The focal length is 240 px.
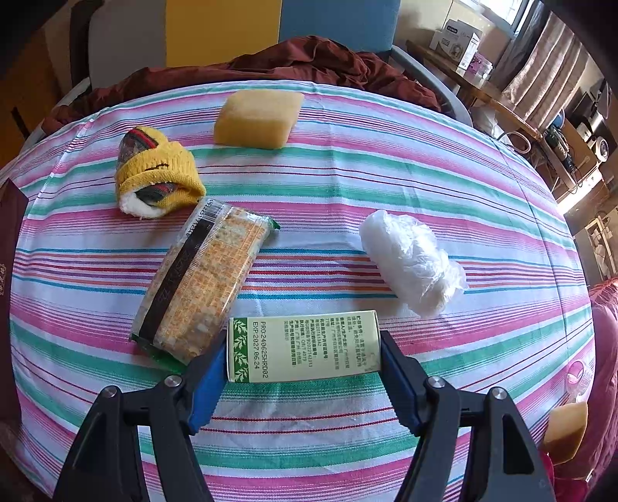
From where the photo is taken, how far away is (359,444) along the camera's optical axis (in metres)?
0.106

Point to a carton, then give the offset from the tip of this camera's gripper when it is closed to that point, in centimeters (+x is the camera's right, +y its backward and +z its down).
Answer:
(303,346), offset (-0.1, 3.1, -0.4)

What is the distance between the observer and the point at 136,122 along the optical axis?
0.186 m

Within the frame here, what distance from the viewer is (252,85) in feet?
0.754

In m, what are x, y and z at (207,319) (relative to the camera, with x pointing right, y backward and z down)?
(-0.049, -0.111, 0.025)

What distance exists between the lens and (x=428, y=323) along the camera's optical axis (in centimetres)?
14.1

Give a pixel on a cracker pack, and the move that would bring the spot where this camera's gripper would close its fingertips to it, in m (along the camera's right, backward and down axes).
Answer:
(201, 286), offset (-0.055, 0.014, -0.028)

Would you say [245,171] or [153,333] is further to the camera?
[245,171]

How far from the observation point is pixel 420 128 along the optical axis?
0.237 metres

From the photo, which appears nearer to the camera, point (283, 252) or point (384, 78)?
point (283, 252)

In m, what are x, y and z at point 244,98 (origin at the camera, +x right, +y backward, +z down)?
(-0.051, -0.161, -0.147)

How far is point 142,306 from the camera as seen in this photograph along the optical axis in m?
0.105

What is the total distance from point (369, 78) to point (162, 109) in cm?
41.5

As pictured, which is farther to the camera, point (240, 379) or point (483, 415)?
point (240, 379)

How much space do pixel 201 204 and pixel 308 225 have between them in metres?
0.073

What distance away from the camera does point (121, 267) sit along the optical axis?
12.8 cm

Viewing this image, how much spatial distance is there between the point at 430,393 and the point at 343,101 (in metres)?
0.297

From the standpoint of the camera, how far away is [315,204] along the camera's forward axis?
0.547 ft

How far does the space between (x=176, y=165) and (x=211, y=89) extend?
0.188 meters
